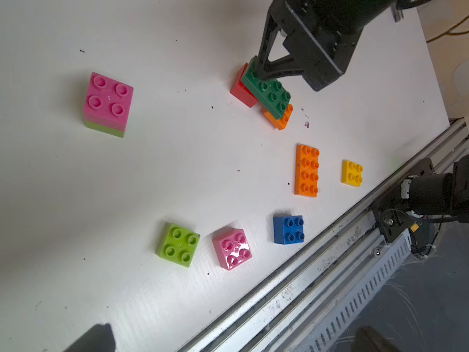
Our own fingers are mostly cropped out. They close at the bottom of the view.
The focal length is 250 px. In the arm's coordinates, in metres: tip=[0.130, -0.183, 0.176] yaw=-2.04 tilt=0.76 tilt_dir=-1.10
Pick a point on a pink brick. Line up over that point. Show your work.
Pink brick: pixel (107, 102)
Spot straight below the gripper: (149, 273)
Error right in the picture ≈ -0.045 m
Error up in the picture ≈ 0.134 m
Picture right, in the arm's axes = (cos(yaw), sin(yaw)) = (cos(-2.04), sin(-2.04)) = (-0.452, -0.892)
Picture up, in the arm's axes = (-sin(yaw), cos(yaw)) = (0.892, -0.452)
Move = error right · picture right + error up · picture up = -0.045 · (-0.452, -0.892) + 0.134 · (0.892, -0.452) = (0.140, -0.020) m
Goal = tip + move = (0.130, -0.183) + (0.140, -0.020) = (0.270, -0.203) m
Length of the move = √(0.140² + (-0.020)²) = 0.141 m
Already lined up (within 0.02 m)? 0.141 ≥ 0.02, so no
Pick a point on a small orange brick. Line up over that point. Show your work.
Small orange brick: pixel (306, 153)
Spot straight below the gripper: (149, 273)
Error right in the picture ≈ 0.192 m
Error up in the picture ≈ 0.132 m
Picture right, in the arm's axes = (cos(yaw), sin(yaw)) = (cos(-2.04), sin(-2.04)) = (-0.452, -0.892)
Picture up, in the arm's axes = (-sin(yaw), cos(yaw)) = (0.892, -0.452)
Move = error right · picture right + error up · picture up = 0.192 · (-0.452, -0.892) + 0.132 · (0.892, -0.452) = (0.031, -0.231) m
Goal = tip + move = (0.130, -0.183) + (0.031, -0.231) = (0.161, -0.414) m
Length of the move = √(0.031² + (-0.231)²) = 0.233 m
Already lined up (within 0.02 m)? 0.233 ≥ 0.02, so no
